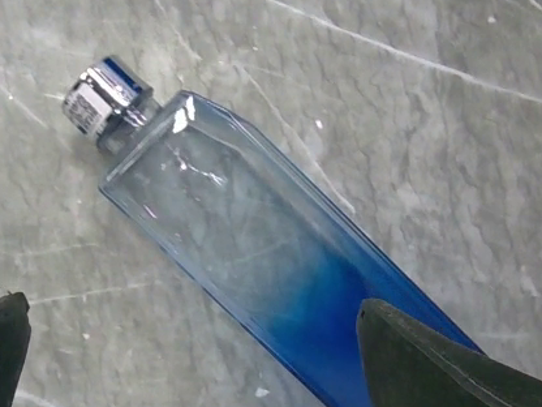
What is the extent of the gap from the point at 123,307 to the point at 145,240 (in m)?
0.033

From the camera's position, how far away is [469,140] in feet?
0.992

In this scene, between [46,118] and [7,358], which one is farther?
[46,118]

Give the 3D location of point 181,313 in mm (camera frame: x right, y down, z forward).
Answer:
(-43, 53, 266)

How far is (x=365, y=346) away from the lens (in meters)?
0.143

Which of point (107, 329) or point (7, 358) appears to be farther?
point (107, 329)

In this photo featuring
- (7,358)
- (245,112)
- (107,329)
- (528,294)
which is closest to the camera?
(7,358)

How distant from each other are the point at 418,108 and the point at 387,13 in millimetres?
50

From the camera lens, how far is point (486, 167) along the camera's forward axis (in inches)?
11.93

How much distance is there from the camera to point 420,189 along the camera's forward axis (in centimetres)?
29.5

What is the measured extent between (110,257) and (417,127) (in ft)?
0.546

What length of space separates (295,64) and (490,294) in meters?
0.152

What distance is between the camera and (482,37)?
1.012 feet

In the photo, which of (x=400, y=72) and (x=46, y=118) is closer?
(x=46, y=118)

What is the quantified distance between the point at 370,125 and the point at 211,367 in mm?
143

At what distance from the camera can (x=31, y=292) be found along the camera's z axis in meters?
0.253

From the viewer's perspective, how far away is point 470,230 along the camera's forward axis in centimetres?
29.9

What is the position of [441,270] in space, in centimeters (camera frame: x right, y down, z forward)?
(8.5, 3.4, 29.4)

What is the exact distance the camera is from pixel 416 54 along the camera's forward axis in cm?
30.1

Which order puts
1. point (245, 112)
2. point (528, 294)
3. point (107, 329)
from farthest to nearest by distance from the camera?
1. point (528, 294)
2. point (245, 112)
3. point (107, 329)

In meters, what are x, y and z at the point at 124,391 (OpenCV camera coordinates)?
(-0.070, 0.090, 0.258)

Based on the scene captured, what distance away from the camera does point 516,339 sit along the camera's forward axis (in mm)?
299

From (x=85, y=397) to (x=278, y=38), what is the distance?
19.7cm
